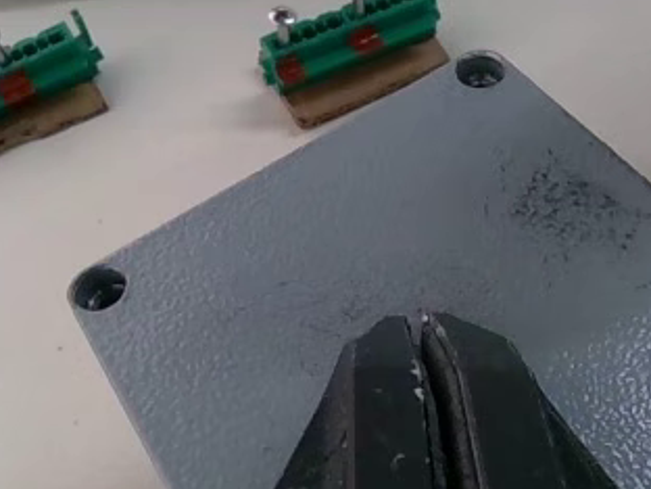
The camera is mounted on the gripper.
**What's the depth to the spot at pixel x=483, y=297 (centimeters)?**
Close to 10.8 centimeters.

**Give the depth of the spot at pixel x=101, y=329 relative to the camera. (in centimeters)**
About 11.2 centimeters from the camera.

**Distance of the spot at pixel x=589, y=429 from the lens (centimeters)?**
9.5 centimeters from the camera.

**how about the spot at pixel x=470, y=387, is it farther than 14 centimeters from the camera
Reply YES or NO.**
NO.

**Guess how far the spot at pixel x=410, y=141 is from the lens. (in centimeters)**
I'd estimate 12.6 centimeters.

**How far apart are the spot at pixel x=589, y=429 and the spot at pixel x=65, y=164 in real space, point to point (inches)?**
About 5.6 inches apart.

